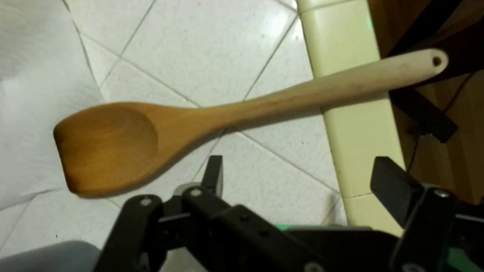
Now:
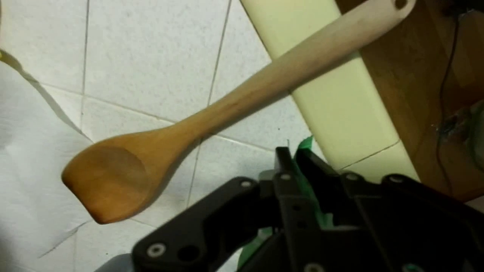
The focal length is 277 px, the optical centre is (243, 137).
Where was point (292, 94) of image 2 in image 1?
[324, 114]
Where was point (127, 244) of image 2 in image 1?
[88, 230]
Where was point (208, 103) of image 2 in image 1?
[244, 99]
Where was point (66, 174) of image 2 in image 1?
[62, 126]
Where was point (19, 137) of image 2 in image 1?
[28, 73]
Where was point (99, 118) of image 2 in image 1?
[125, 83]
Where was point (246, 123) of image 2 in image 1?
[273, 130]
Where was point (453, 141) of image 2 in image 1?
hidden
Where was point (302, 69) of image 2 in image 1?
[345, 90]
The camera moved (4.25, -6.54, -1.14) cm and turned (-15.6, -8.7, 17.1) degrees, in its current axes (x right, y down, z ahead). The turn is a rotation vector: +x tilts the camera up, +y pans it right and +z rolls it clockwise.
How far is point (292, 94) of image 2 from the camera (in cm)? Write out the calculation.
In image 1: (324, 114)
Lens distortion: small
With the camera's turn undone = (324, 114) rotated by (15.6, 8.7, -17.1) degrees = (356, -2)
Shift in y = -2 - 94 = -96 px
Pixels from centre = -2 - 137 = -139 px
Depth = (focal length * move down - pixels from centre * move ahead) / shift = (277 * (-6.54) - (-139) * (-1.14)) / (-96) = (-1811.58 - 158.46) / (-96) = -1970.04 / (-96) = 20.5 cm
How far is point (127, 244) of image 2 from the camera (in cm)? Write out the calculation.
In image 1: (88, 230)
Lens distortion: small
With the camera's turn undone = (88, 230) rotated by (15.6, 8.7, -17.1) degrees = (166, 179)
Shift in y = 179 - 244 = -65 px
Pixels from centre = 179 - 137 = 42 px
Depth = (focal length * move down - pixels from centre * move ahead) / shift = (277 * (-6.54) - 42 * (-1.14)) / (-65) = (-1811.58 - (-47.88)) / (-65) = -1763.7 / (-65) = 27.1 cm
